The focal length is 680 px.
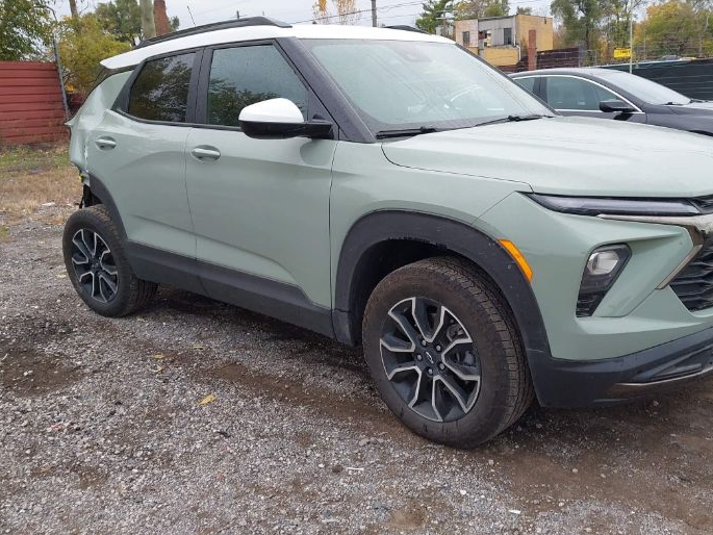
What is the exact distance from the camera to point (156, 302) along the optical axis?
5.12 metres

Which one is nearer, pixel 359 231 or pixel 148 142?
pixel 359 231

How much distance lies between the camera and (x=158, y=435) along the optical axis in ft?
10.5

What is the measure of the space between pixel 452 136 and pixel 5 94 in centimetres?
1789

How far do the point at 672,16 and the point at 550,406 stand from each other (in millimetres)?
70114

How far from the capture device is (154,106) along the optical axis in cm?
413

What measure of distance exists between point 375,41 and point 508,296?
1790 millimetres

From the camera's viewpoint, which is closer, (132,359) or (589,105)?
(132,359)

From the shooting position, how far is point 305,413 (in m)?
3.32

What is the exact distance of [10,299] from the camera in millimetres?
5411

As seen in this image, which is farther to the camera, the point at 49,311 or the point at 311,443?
the point at 49,311

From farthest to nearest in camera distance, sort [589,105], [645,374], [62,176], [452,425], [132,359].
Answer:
[62,176] > [589,105] > [132,359] > [452,425] > [645,374]

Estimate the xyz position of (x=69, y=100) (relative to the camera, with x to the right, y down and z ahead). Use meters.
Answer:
(-8.11, -4.73, 19.32)

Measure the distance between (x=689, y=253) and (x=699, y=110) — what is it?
5601 millimetres

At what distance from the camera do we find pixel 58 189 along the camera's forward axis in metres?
11.0

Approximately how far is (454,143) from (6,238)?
6513 mm

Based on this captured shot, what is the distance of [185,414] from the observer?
3382mm

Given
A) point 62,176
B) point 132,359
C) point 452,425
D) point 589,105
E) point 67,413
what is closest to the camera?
point 452,425

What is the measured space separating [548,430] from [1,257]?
5.83 meters

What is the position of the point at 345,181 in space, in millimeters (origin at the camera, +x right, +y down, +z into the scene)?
(-49, -377, 2955)

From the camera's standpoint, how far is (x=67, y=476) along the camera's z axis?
2912mm

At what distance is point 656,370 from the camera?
239 cm

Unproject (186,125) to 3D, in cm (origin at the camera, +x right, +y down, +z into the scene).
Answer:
(-95, -80, 383)
